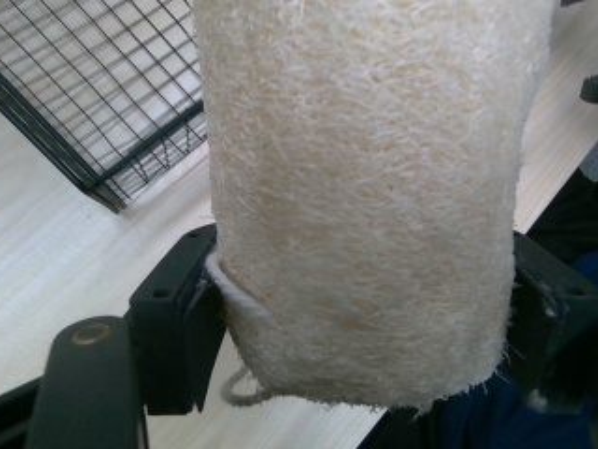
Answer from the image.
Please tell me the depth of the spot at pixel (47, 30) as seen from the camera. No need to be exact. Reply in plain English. Roughly 22 centimetres from the viewpoint.
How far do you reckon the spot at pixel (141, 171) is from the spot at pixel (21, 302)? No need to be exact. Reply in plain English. Looks like 9 centimetres.
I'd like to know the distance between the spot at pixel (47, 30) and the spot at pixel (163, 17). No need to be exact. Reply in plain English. roughly 6 centimetres
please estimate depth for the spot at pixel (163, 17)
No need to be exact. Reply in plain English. Looks like 24 centimetres.
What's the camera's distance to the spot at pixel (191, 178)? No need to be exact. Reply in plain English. About 24 centimetres.
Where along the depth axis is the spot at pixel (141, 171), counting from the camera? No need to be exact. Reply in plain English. It's 23 centimetres away.
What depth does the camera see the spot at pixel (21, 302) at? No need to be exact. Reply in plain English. Depth: 21 centimetres.
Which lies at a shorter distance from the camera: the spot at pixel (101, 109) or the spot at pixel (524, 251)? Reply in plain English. Closer: the spot at pixel (524, 251)
